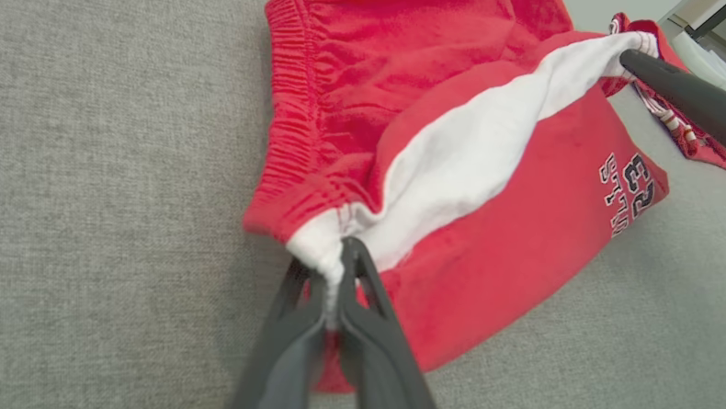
Operator: Any idea how far the surface at (721,71) is from the surface at (501,289)?
Robot: approximately 347.4 centimetres
Operator: Any idea how far the surface at (605,370) is from the surface at (404,121)?
Robot: approximately 17.7 centimetres
Operator: How far off is the surface at (404,121) from whoever took this picture?
Robot: approximately 14.6 centimetres
Operator: Guess how far the surface at (337,23) is from the lens.
Robot: approximately 20.5 centimetres
Operator: Work out how far the surface at (501,289) is from the camera's viewpoint.
Robot: approximately 20.0 centimetres
Operator: I'd like the distance from the camera to the surface at (721,71).
Robot: approximately 286.0 centimetres
